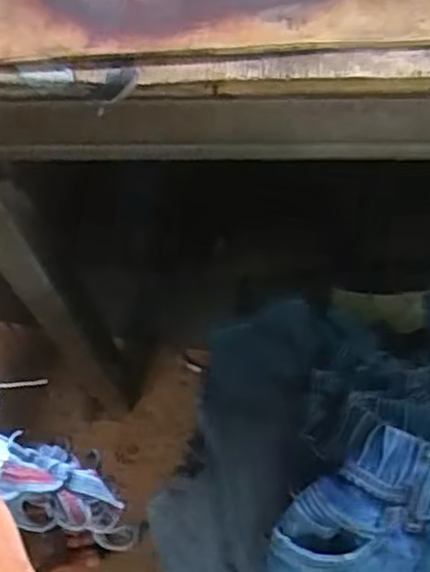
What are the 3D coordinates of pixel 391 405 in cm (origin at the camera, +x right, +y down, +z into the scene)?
(12.9, 8.7, 52.7)

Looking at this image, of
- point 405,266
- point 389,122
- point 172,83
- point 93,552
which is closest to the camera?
point 172,83

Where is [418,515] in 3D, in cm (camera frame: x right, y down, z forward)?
(13.1, 14.7, 47.3)

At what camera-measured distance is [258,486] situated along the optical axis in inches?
25.81

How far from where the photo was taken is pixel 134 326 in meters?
1.130

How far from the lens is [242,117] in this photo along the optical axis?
1.288 ft

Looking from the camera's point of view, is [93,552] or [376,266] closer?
[93,552]

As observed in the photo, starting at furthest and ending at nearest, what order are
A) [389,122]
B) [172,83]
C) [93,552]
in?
[93,552]
[389,122]
[172,83]

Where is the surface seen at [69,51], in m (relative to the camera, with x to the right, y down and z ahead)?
(-0.075, -0.121, 0.347)

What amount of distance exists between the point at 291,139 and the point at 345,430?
0.680ft

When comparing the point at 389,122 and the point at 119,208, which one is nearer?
the point at 389,122

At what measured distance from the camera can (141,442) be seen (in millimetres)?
1092

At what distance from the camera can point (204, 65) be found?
0.349 m

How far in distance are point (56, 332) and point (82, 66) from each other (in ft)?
1.479

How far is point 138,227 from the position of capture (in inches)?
43.70

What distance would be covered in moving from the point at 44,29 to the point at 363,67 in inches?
6.66

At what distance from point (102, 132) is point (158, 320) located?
73.7cm

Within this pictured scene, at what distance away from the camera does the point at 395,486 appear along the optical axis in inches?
18.44

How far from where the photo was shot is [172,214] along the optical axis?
1082 millimetres

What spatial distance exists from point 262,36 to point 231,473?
458mm

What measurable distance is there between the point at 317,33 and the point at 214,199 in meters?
0.701

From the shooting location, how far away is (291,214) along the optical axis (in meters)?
1.071

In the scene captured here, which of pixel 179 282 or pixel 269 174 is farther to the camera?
pixel 179 282
